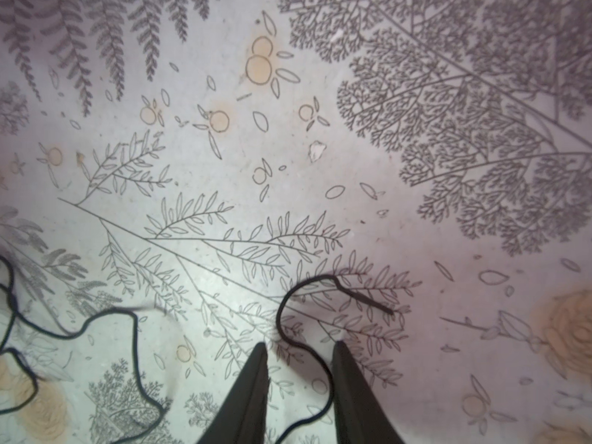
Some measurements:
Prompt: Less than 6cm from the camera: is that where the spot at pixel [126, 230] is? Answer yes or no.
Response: No.

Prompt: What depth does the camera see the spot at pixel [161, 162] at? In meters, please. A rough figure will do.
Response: 0.11

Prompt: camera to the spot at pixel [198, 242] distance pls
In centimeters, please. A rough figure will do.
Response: 11

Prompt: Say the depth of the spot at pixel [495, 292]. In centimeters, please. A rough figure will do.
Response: 8

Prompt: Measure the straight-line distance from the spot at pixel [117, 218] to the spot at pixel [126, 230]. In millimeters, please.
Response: 7

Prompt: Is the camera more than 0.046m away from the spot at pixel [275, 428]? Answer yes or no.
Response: Yes.

